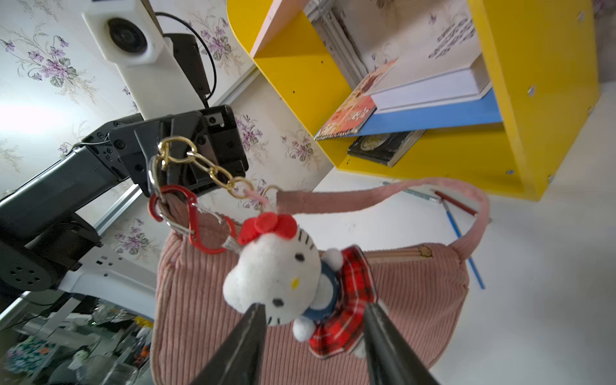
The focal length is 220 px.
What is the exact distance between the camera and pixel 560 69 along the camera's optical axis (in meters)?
0.259

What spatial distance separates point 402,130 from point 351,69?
50.0 centimetres

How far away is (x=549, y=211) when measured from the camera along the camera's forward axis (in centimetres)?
27.5

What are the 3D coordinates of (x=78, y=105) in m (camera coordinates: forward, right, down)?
(0.549, -0.591, -0.203)

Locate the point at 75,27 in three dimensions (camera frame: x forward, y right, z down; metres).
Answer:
(0.510, -0.557, -0.362)

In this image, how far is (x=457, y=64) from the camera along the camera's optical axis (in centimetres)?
27.6

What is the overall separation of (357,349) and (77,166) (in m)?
0.358

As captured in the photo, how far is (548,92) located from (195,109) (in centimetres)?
39.8

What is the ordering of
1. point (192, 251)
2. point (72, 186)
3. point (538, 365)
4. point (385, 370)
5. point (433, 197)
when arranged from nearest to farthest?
point (385, 370), point (192, 251), point (538, 365), point (72, 186), point (433, 197)

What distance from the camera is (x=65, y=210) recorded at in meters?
0.291

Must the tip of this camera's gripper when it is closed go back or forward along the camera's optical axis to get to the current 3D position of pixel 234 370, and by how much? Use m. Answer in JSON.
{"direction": "back", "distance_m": 0.030}

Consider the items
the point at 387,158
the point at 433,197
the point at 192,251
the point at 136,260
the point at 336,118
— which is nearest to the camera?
the point at 192,251

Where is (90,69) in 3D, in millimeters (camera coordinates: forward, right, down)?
(541, -552, -285)

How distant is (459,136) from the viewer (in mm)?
446

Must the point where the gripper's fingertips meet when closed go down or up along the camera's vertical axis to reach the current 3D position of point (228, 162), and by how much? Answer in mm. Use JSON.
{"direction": "up", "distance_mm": 77}

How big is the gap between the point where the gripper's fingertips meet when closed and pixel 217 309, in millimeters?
78

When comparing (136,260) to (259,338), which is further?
(136,260)

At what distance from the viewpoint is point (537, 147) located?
0.870 feet

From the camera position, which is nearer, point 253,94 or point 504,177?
point 504,177

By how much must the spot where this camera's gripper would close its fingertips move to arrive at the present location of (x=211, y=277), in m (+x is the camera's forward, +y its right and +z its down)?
(0.042, -0.064, 0.000)

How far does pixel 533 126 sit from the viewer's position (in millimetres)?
253

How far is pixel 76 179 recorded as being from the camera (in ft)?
0.881

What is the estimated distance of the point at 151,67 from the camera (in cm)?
16.9

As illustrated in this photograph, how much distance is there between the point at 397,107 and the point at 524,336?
0.350 m

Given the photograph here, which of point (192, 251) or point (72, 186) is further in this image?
point (72, 186)

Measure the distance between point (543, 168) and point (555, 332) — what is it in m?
0.183

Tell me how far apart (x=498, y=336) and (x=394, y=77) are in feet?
1.267
